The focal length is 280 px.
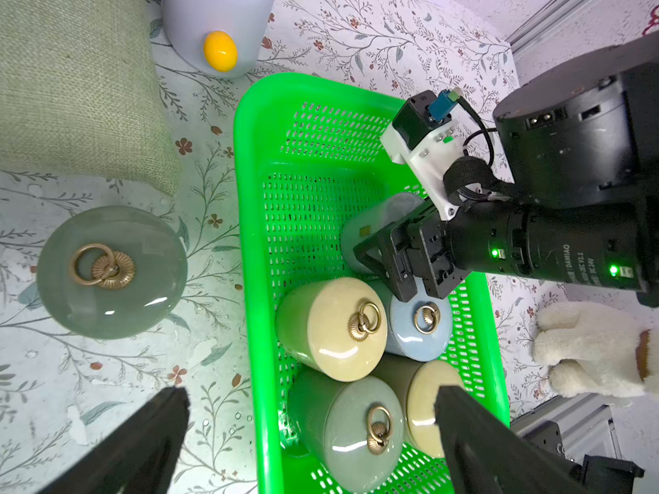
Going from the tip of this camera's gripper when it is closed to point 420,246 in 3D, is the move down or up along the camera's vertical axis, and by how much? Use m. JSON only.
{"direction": "up", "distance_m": 0.050}

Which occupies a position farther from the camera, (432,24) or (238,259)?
(432,24)

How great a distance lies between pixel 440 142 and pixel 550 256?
0.102 meters

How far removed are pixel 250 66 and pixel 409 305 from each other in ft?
0.987

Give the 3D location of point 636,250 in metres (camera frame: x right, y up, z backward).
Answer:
(0.144, -0.001, -0.134)

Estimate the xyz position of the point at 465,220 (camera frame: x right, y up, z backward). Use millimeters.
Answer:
(103, 19, -212)

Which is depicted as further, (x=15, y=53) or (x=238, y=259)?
(x=238, y=259)

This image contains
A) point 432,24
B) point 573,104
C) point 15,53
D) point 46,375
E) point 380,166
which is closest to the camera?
point 573,104

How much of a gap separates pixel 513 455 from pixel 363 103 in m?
0.276

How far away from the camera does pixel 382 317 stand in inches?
9.42

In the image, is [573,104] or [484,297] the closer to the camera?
[573,104]

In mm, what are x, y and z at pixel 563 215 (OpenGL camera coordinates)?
(132, 17, -160)

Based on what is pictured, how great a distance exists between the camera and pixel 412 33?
478 mm

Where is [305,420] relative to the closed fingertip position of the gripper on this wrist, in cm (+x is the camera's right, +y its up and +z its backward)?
(-1.8, -9.1, -14.3)

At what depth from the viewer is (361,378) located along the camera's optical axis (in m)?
0.230

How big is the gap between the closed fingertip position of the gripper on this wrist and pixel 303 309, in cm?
13.7

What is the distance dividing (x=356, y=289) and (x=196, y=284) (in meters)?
0.154

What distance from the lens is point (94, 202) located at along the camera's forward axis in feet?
0.770

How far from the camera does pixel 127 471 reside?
0.063 meters

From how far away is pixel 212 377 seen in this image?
0.257 meters

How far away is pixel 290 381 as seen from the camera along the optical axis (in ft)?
0.932

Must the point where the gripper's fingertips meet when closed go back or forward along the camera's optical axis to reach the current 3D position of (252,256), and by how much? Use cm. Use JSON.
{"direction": "forward", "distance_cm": 9.8}

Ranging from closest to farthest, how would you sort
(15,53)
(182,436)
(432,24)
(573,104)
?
1. (182,436)
2. (573,104)
3. (15,53)
4. (432,24)

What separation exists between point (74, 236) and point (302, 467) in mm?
263

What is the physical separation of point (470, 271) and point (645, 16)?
702mm

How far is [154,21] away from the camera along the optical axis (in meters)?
0.283

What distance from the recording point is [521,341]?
0.488 metres
